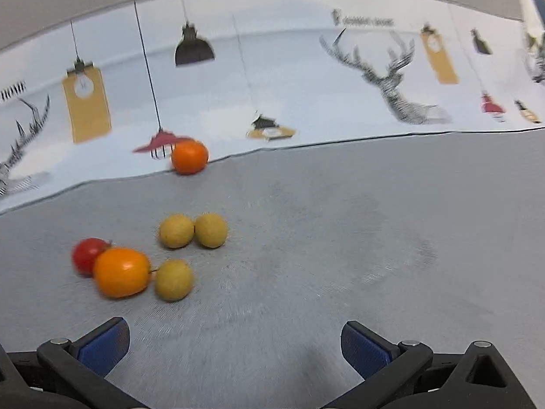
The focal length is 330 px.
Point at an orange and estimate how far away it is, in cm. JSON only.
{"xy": [121, 271], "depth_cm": 20.7}
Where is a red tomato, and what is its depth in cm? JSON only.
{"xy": [87, 249], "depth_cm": 22.9}
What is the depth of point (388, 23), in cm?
42.3
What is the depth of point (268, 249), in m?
0.241
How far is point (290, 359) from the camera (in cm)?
17.3
